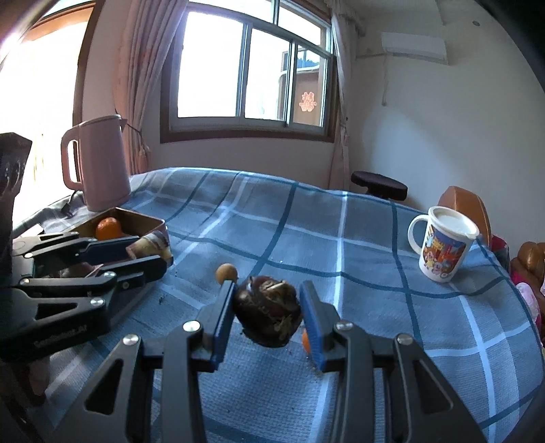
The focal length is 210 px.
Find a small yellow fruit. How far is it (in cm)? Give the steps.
Location: (226, 271)
Opposite edges: (214, 274), (237, 272)
Size in pixels = √((237 - 214)² + (274 - 272)²) = 23 px
True size ≈ 2.6 cm
Distance = focal length · true size / size in pixels = 210 · 2.6 / 23 = 23.7 cm
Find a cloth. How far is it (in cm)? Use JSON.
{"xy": [273, 226], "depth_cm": 35.6}
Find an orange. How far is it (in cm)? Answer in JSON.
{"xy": [108, 228], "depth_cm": 26.1}
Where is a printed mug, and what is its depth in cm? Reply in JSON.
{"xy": [441, 253], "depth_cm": 22.2}
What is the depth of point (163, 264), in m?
0.137
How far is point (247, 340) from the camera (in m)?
0.168
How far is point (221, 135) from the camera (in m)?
1.305
